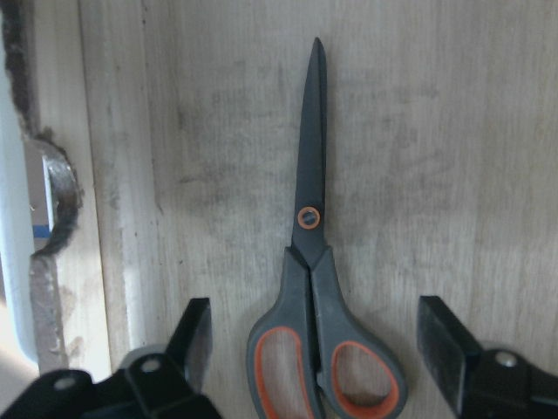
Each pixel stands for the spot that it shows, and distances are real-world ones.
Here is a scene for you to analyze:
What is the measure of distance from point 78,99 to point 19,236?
2.72 inches

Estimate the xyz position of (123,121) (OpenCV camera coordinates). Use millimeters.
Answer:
(-68, -36, 170)

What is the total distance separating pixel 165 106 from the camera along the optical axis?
195mm

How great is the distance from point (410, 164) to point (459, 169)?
2.3cm

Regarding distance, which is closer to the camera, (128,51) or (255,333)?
(128,51)

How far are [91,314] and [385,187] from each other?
138 mm

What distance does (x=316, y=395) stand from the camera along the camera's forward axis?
0.670 feet

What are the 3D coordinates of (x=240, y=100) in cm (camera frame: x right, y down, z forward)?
(-2.2, -5.1, 19.2)

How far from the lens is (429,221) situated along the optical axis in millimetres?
193

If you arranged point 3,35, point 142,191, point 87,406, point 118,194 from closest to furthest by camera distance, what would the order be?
point 87,406
point 3,35
point 118,194
point 142,191

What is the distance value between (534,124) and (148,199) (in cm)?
18.1

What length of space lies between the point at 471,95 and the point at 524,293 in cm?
9.7

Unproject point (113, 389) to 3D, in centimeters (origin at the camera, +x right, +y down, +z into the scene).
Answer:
(-4.0, 4.2, 9.4)

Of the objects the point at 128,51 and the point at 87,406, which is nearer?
the point at 87,406

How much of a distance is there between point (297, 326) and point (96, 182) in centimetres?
11.1

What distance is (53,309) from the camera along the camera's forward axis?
0.142 m

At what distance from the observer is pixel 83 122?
0.517ft

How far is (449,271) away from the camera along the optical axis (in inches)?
7.70

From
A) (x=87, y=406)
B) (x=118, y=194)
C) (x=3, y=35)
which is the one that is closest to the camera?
(x=87, y=406)

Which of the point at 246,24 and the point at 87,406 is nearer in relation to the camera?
the point at 87,406

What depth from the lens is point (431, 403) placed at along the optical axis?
208 mm

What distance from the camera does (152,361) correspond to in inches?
3.95

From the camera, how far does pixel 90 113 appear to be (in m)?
0.160
